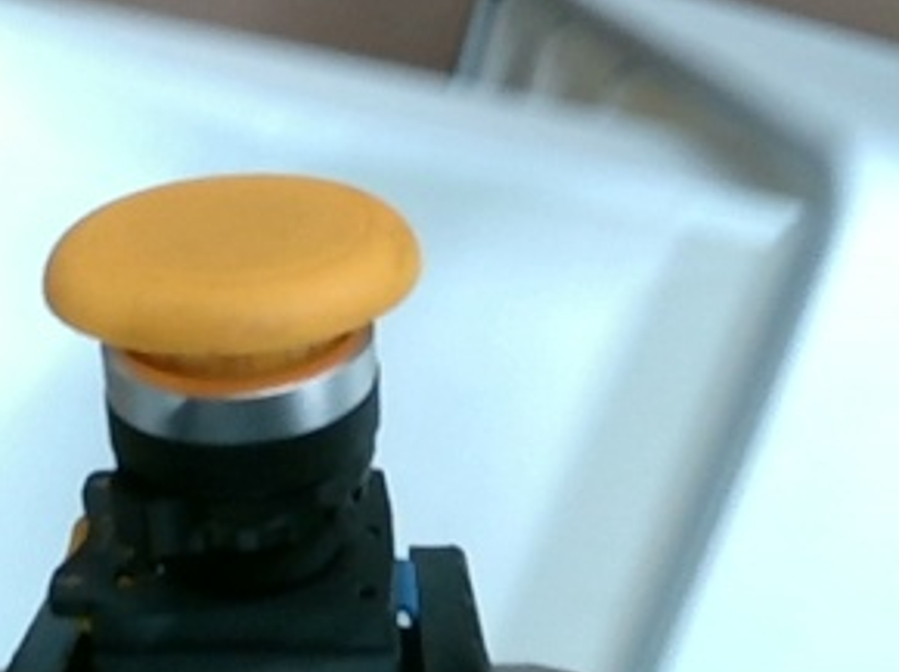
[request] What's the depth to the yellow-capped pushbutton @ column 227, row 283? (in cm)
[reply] 11.8 cm, roughly.
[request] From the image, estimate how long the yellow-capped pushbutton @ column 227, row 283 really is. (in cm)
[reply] 3.8 cm, roughly.
